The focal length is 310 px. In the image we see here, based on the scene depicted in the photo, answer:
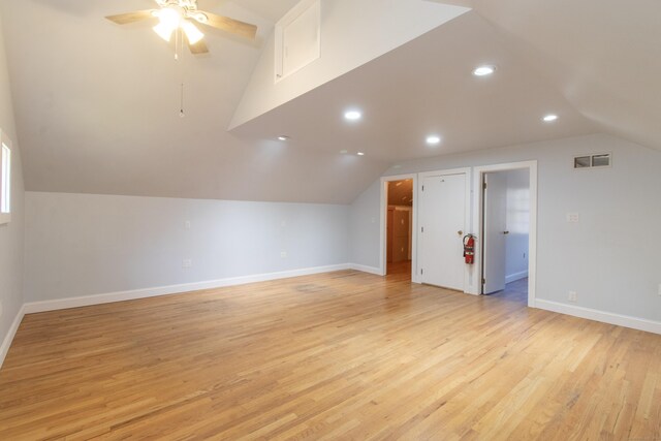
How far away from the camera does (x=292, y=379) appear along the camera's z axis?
2441 millimetres

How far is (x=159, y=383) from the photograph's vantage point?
7.80 feet

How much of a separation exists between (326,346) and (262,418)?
1.17 m

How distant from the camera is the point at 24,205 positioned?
390 cm

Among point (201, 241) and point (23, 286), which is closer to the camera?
point (23, 286)

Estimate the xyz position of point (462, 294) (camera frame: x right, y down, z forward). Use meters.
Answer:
(2.14, 1.21, 5.11)

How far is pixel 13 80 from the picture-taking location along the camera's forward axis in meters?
2.88

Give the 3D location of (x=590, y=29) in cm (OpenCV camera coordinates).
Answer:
(108, -79, 130)

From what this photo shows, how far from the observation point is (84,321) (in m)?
3.70

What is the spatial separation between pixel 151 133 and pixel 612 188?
18.6 feet

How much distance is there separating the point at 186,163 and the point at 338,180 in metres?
2.89

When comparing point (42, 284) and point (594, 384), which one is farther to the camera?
point (42, 284)

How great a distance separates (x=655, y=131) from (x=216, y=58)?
4.06m

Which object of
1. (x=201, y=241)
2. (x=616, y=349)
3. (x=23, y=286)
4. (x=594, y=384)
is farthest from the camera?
(x=201, y=241)

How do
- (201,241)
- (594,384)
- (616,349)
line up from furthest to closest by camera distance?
(201,241), (616,349), (594,384)

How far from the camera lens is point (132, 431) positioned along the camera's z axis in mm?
1838

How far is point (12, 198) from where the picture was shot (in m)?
3.16

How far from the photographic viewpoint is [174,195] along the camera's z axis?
4977 mm

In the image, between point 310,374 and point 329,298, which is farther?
point 329,298

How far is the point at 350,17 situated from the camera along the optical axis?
2365 millimetres

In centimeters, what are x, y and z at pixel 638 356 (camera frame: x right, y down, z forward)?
(284, 126, 290)

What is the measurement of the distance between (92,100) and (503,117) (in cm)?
434

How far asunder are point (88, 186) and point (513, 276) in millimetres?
7348
